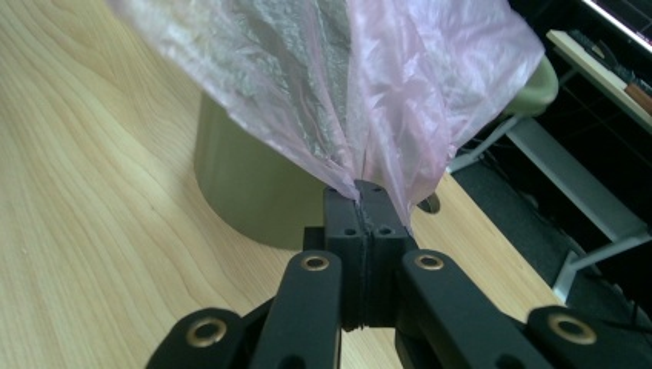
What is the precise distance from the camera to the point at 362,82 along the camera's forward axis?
117 millimetres

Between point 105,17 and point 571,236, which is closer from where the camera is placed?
point 105,17

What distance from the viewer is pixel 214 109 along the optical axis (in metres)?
0.21

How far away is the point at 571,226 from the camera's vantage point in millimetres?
1863

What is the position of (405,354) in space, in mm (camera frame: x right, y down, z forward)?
(18, 37, 73)

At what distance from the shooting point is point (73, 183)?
228 millimetres

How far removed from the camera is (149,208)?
24.3 cm

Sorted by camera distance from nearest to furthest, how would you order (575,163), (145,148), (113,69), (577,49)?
(145,148) < (113,69) < (577,49) < (575,163)

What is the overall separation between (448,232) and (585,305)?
168.7 cm

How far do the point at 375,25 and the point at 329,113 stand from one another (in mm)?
37

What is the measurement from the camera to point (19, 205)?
0.21 metres

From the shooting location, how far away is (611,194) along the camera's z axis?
5.235 ft

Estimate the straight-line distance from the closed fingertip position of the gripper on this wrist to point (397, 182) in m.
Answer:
0.02

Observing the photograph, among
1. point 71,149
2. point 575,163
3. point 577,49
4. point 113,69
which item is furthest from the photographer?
point 575,163

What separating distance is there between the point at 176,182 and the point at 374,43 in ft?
0.67

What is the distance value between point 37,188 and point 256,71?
0.644 ft

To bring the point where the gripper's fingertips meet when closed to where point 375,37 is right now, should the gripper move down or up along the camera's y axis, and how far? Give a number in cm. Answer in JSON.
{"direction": "up", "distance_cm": 5.9}

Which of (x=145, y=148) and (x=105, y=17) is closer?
(x=145, y=148)

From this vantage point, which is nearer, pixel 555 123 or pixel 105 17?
pixel 105 17

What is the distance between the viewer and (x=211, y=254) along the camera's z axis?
24.5 cm

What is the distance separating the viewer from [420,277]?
0.214 ft

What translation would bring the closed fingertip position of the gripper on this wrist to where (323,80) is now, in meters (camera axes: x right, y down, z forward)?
(-0.009, -0.043, 0.004)

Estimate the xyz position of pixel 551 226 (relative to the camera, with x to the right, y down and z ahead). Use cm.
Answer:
(129.9, 24.3, 191.0)

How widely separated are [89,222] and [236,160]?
0.11m

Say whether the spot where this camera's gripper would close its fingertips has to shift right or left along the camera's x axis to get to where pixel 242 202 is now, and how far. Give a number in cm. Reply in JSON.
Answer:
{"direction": "left", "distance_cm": 6.7}

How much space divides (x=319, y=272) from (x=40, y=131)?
0.893 feet

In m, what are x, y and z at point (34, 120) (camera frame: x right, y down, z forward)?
(-0.211, -0.046, 0.241)
